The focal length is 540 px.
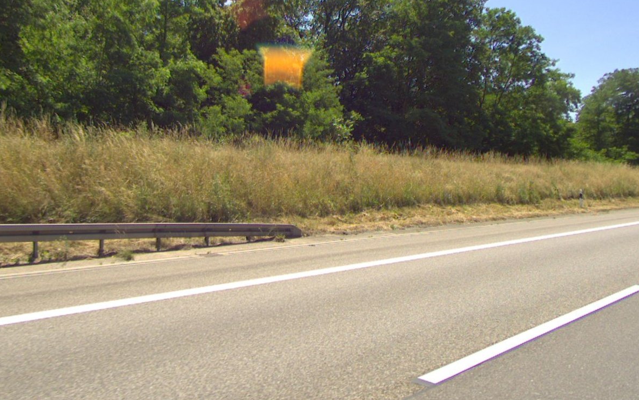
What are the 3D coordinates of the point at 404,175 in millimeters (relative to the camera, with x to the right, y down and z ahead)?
(3456, -972, 22952)

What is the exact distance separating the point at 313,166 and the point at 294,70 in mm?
22410

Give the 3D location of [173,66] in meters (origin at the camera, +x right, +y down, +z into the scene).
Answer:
(-6.61, -5.85, 23.55)

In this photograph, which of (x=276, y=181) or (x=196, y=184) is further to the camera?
(x=276, y=181)

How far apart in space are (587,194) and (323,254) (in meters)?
31.0

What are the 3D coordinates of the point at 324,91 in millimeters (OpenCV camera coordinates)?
(298, -7116, 36779)

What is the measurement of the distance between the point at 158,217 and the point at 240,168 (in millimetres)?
3682

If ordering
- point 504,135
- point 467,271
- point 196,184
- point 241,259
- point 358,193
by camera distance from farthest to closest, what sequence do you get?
point 504,135 > point 358,193 > point 196,184 > point 241,259 > point 467,271

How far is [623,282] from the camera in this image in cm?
877

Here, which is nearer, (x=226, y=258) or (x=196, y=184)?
(x=226, y=258)

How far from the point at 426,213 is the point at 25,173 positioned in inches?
570

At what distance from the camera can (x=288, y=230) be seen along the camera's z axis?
1422 cm

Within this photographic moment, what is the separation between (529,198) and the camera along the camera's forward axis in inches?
1190

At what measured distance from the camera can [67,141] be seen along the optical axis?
12.9 metres

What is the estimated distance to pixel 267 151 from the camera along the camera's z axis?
18183mm

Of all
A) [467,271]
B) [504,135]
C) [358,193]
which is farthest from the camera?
[504,135]

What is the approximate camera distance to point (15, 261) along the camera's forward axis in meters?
8.81

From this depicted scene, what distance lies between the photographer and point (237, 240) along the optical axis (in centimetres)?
1284

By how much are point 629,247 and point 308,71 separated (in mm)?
26147

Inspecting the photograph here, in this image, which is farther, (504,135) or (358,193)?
(504,135)

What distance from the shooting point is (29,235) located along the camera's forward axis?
9.05 meters

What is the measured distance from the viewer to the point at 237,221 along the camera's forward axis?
1285cm

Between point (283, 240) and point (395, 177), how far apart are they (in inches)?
366
